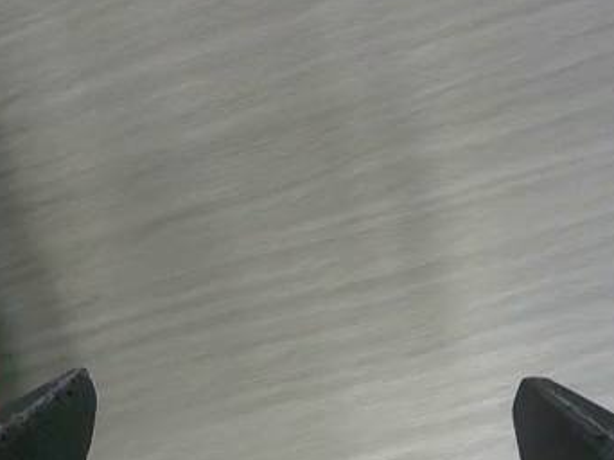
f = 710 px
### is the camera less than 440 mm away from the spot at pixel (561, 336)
yes

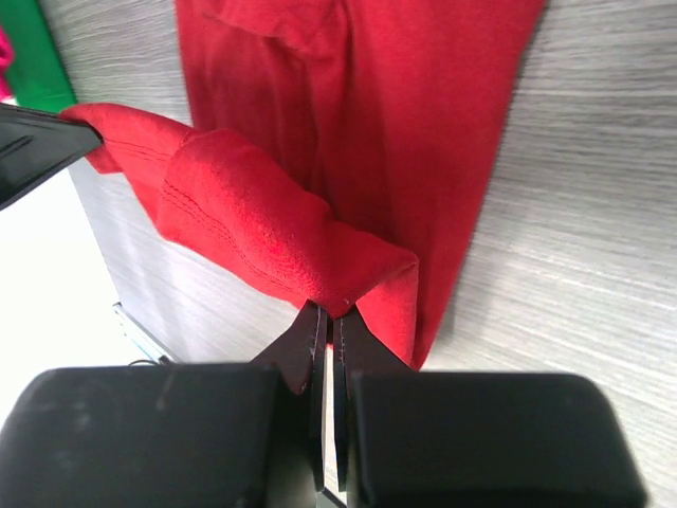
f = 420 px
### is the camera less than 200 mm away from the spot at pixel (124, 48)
no

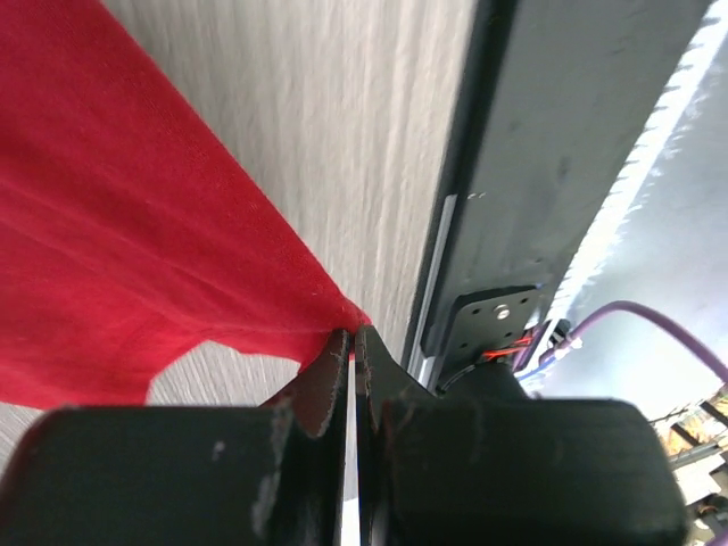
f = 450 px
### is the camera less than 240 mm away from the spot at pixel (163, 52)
yes

